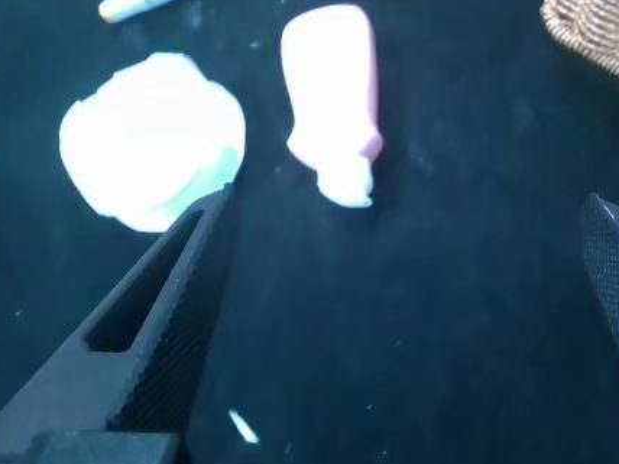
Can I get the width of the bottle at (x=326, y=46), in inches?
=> The bottle at (x=326, y=46) is approximately 1.8 in in width.
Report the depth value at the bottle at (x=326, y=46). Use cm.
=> Relative to the camera, the bottle at (x=326, y=46) sits at a depth of 26.2 cm.
